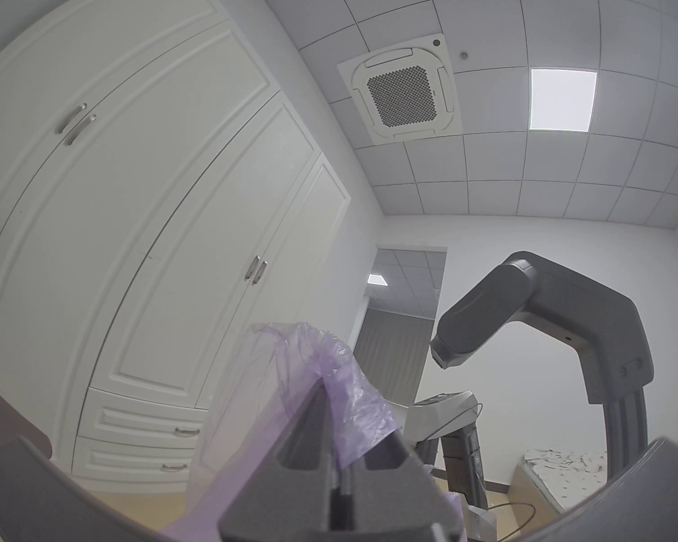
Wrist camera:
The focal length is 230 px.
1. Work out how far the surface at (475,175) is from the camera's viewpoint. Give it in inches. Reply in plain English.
From the viewpoint of this photo, the surface at (475,175) is 84.3 in away.
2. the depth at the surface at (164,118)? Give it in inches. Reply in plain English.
In camera coordinates, the surface at (164,118) has a depth of 21.0 in.
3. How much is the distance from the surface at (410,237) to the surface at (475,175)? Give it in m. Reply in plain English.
The actual distance between the surface at (410,237) and the surface at (475,175) is close to 1.145 m.
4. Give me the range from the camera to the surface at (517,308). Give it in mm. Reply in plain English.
From the lens, the surface at (517,308) is about 146 mm away.
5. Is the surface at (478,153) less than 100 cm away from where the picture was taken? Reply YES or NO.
NO
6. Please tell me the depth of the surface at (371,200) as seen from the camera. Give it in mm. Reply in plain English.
The distance from the camera to the surface at (371,200) is 3003 mm.
